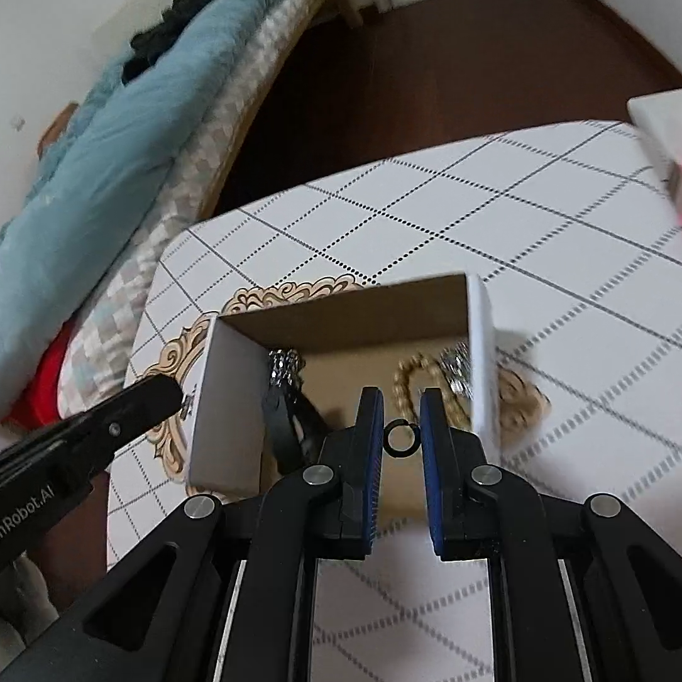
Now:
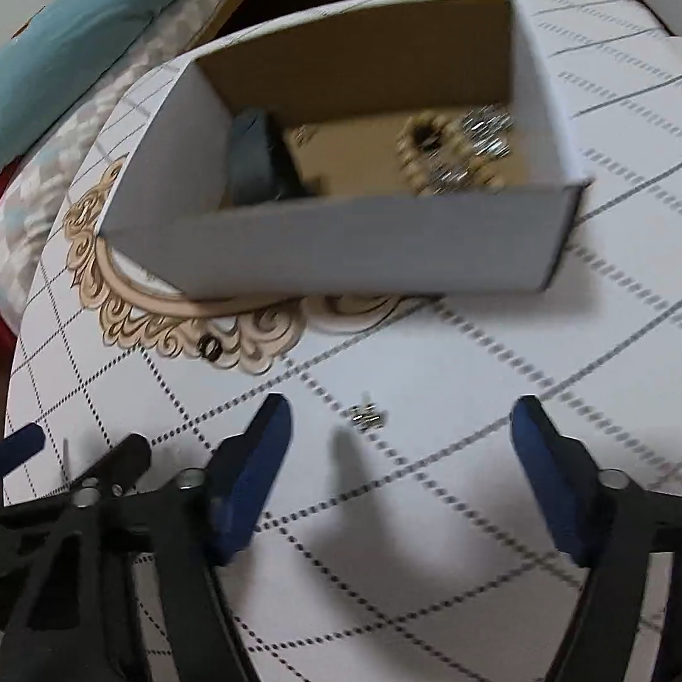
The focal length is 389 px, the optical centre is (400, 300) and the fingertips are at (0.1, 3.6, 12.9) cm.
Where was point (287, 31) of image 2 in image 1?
[295, 304]
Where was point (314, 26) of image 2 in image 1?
[316, 301]
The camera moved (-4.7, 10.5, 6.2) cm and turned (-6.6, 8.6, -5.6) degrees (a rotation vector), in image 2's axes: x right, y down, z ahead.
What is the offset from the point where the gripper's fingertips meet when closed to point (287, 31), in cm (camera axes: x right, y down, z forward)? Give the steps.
Match in image 1: (295, 304)
Lens distortion: too large to triangulate
Depth ≈ 15.5 cm
Right of the camera ≈ -5.7 cm
Down from the camera ≈ -13.6 cm
From the fingertips = (right, down, depth) − fingertips = (-5.7, -13.6, 15.5) − (0.1, 3.6, 12.9) = (-5.8, -17.2, 2.6) cm
Would the fingertips close on that exact spot? no
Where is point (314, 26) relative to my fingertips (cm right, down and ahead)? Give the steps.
Match in image 1: (316, 301)
Lens distortion: too large to triangulate
Depth ≈ 15.4 cm
Right of the camera ≈ -4.3 cm
Down from the camera ≈ -13.6 cm
From the fingertips = (right, down, depth) − fingertips = (-4.3, -13.6, 15.4) − (0.1, 3.6, 12.9) = (-4.4, -17.2, 2.5) cm
Would the fingertips close on that exact spot? no
